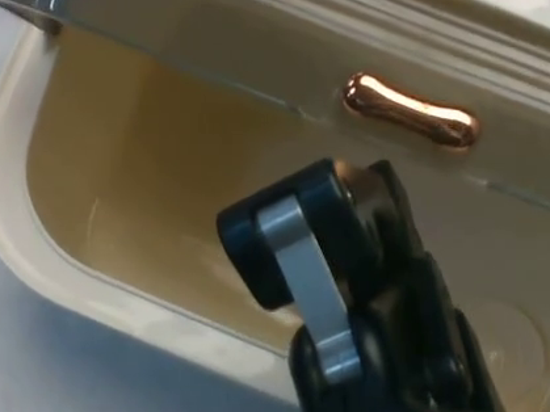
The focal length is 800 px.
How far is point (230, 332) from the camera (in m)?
0.342
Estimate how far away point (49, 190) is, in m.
0.390
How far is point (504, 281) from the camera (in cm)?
48.2
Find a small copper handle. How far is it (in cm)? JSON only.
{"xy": [370, 97], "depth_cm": 27.8}
